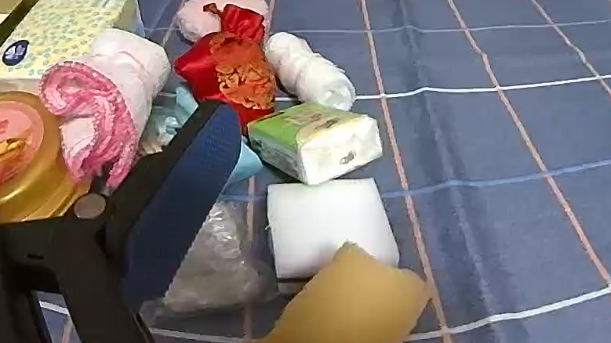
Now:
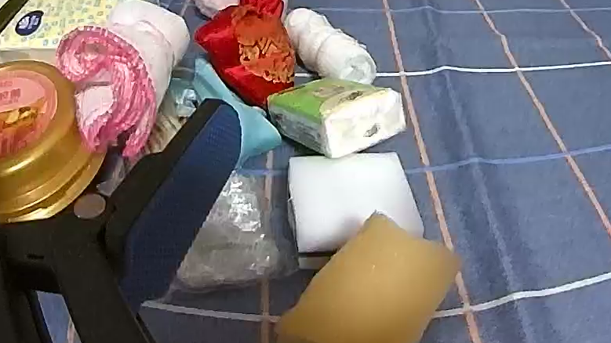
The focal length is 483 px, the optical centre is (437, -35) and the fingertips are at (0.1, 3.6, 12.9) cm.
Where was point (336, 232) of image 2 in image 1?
[312, 259]
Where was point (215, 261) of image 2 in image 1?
[198, 286]
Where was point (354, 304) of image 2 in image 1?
[327, 330]
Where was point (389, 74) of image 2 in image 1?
[369, 96]
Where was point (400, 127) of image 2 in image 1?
[376, 153]
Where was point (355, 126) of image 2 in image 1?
[331, 154]
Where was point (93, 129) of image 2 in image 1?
[77, 160]
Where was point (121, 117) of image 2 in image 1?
[103, 149]
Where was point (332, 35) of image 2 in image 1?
[311, 60]
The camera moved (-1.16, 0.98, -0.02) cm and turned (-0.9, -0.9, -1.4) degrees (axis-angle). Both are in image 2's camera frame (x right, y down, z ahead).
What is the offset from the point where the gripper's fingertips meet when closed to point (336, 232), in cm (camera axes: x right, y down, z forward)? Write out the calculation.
Match in image 1: (312, 259)
Lens distortion: too large to triangulate
Depth ≈ 18.1 cm
Right of the camera ≈ -4.4 cm
Down from the camera ≈ 11.5 cm
Offset = (right, down, depth) - fingertips = (-4.4, 11.5, 18.1) - (0.1, 3.6, 12.9) = (-4.5, 7.9, 5.2) cm
Would the fingertips close on that exact spot? no
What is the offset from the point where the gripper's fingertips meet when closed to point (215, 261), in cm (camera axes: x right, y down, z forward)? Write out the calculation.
Match in image 1: (198, 286)
Lens distortion: too large to triangulate
Depth ≈ 16.9 cm
Right of the camera ≈ -10.0 cm
Down from the camera ≈ 13.2 cm
Offset = (right, down, depth) - fingertips = (-10.0, 13.2, 16.9) - (0.1, 3.6, 12.9) = (-10.1, 9.6, 4.0) cm
Would the fingertips close on that exact spot? no
